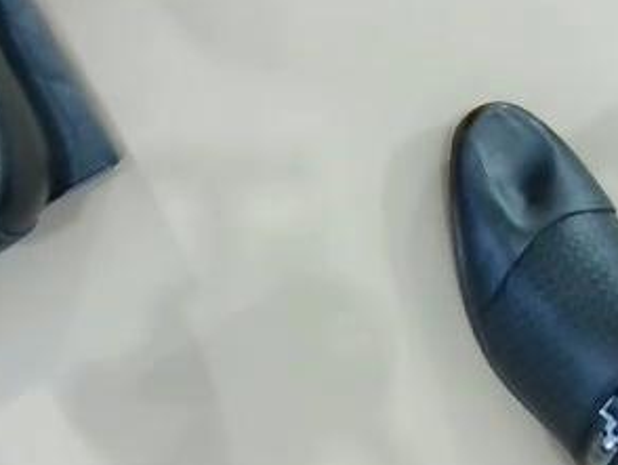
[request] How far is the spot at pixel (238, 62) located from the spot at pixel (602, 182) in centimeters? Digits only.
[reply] 20.1
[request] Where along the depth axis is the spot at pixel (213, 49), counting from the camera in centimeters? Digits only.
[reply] 37.1
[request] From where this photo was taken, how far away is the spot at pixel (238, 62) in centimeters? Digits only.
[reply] 37.2
